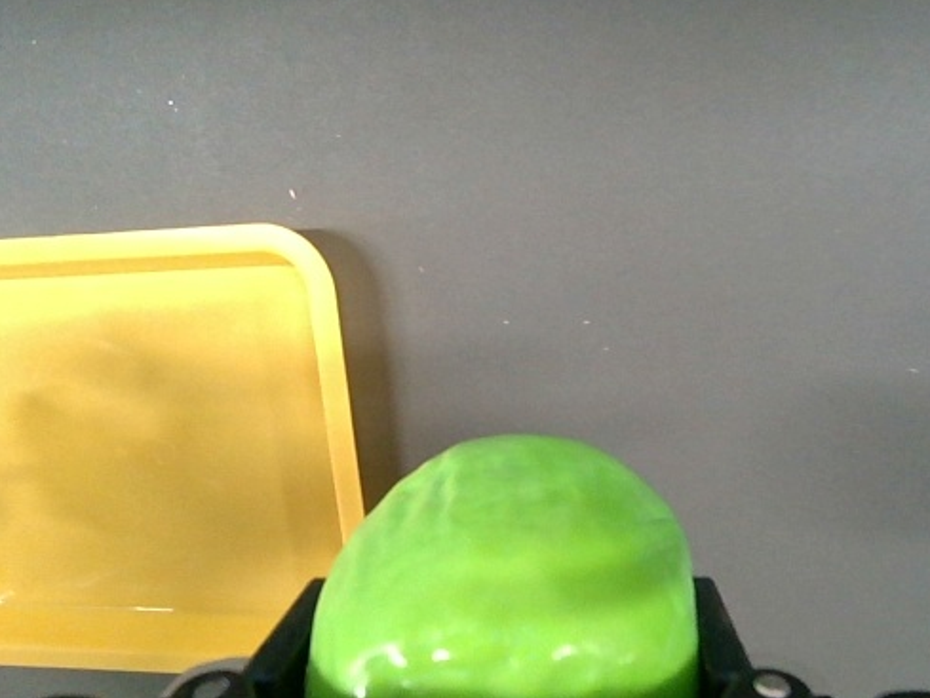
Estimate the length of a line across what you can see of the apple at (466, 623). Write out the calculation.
Actual size ≈ 7.2 cm
Endpoints: (312, 623), (697, 623)
Apparent size = 697 - 312 = 385 px
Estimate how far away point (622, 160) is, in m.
0.363
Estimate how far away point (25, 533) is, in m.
0.468
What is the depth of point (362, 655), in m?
0.125
